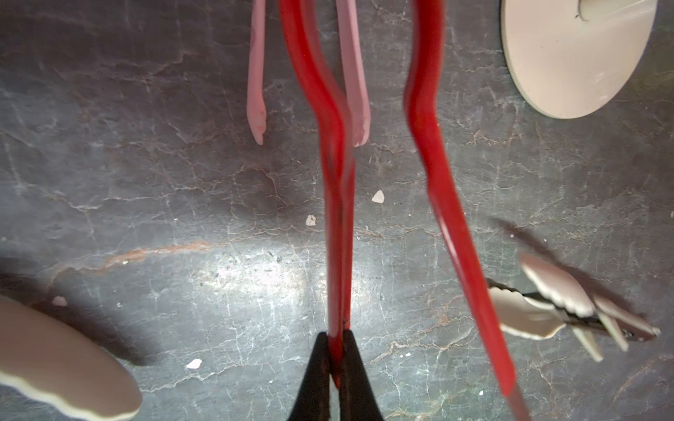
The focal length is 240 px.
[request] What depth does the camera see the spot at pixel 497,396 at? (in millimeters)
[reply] ~235 millimeters
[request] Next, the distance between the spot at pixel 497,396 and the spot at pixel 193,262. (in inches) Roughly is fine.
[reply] ~12 inches
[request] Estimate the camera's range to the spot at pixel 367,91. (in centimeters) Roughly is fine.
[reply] ~15 centimeters
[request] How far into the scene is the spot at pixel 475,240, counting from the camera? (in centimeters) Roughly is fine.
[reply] ~19 centimeters
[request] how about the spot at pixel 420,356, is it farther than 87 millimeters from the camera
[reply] Yes
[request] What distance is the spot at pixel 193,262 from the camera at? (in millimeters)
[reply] ~142 millimeters
